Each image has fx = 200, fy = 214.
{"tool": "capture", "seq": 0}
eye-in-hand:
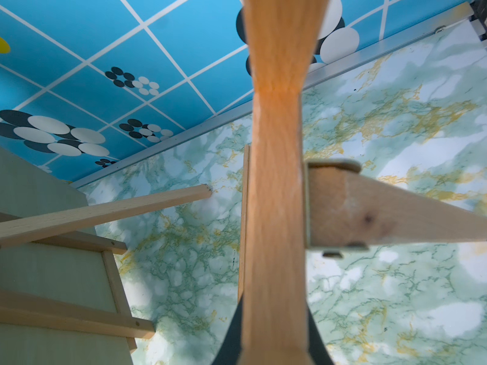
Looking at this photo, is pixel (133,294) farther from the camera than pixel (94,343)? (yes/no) Yes.
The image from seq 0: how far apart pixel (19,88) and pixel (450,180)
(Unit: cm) 57.5 cm.
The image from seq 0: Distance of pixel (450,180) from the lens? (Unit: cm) 18.9 cm.
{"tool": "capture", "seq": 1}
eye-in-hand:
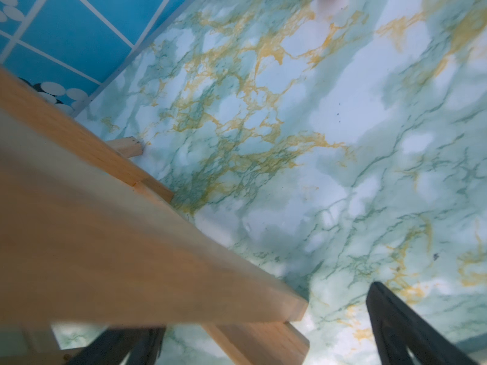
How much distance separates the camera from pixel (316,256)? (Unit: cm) 14.5 cm.
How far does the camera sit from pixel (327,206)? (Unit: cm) 14.4 cm.
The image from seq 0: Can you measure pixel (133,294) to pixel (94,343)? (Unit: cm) 10.8 cm.
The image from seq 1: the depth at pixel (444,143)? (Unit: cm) 11.4 cm.
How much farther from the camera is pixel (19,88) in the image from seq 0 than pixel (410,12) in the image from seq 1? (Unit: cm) 20.8 cm.
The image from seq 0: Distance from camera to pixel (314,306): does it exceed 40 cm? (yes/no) No.
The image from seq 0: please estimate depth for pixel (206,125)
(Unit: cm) 38.3 cm.
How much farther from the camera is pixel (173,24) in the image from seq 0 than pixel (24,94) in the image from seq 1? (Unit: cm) 12.8 cm.
